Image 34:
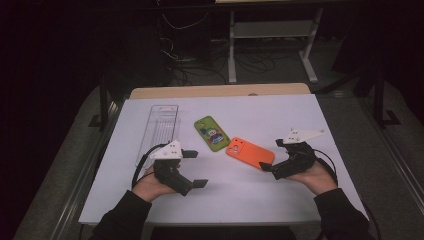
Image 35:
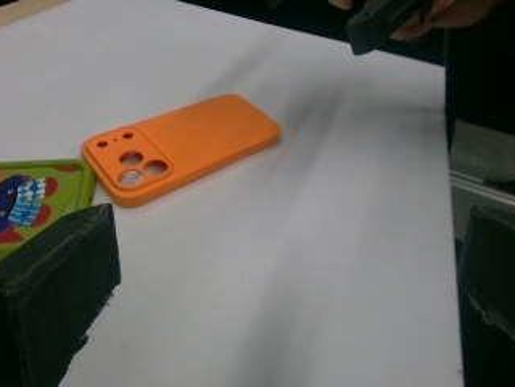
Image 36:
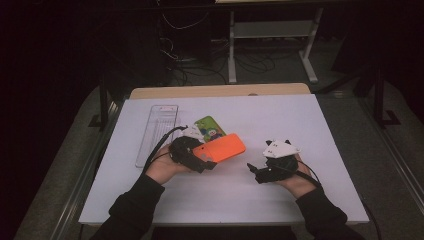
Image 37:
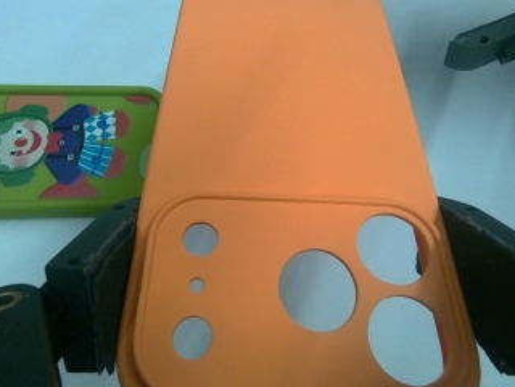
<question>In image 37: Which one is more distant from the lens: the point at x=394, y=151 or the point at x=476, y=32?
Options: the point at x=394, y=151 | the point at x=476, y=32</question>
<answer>the point at x=476, y=32</answer>
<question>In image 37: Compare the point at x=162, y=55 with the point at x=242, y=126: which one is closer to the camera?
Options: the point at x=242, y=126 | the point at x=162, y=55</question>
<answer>the point at x=242, y=126</answer>
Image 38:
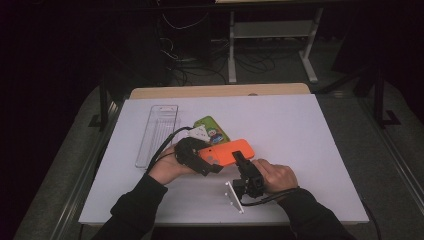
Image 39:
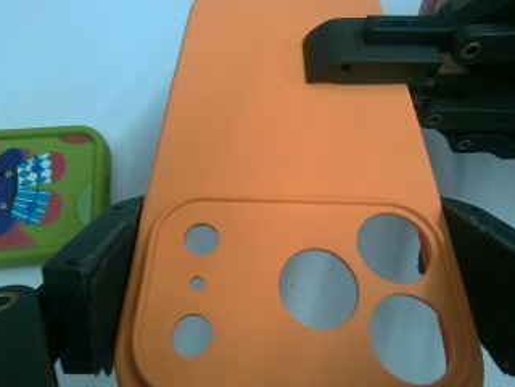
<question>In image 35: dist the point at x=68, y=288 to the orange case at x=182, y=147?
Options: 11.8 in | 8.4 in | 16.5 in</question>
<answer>8.4 in</answer>
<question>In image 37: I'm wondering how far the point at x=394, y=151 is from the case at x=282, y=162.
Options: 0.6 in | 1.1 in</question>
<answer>1.1 in</answer>
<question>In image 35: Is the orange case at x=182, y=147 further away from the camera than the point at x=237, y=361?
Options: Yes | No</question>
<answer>Yes</answer>
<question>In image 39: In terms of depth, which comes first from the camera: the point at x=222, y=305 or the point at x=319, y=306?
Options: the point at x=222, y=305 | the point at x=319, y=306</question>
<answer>the point at x=222, y=305</answer>
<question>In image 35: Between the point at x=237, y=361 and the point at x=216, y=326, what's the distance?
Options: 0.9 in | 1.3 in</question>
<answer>0.9 in</answer>
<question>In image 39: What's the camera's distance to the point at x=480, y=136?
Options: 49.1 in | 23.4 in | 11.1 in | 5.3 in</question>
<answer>5.3 in</answer>
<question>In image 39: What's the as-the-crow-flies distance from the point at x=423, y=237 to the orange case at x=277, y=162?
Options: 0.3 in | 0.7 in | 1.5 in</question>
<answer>1.5 in</answer>
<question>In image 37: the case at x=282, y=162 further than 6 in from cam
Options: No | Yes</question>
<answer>No</answer>
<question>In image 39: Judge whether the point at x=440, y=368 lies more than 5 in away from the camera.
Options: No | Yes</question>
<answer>Yes</answer>
